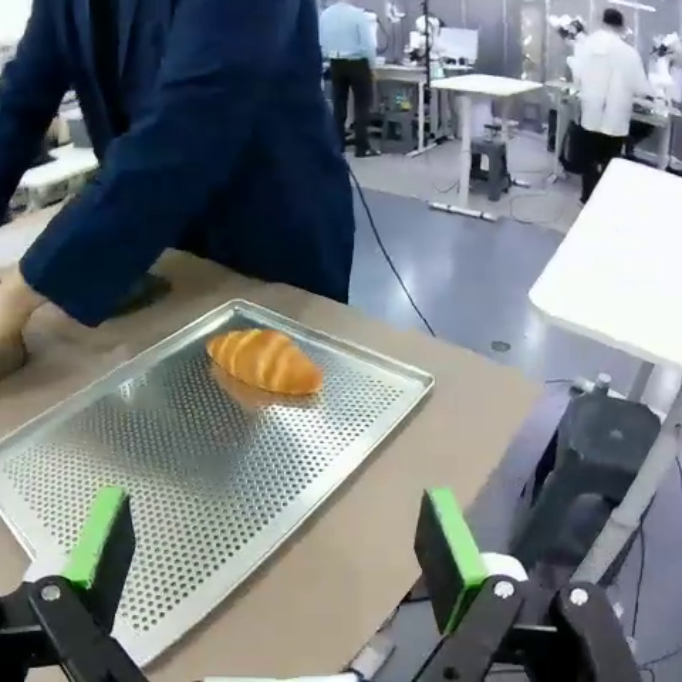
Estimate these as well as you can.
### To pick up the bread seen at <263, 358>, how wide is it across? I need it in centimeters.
6.1cm

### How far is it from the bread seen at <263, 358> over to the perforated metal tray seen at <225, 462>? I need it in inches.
4.7in

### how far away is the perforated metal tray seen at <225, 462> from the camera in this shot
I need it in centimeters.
47.1cm

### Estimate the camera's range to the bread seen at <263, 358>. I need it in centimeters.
53.2cm

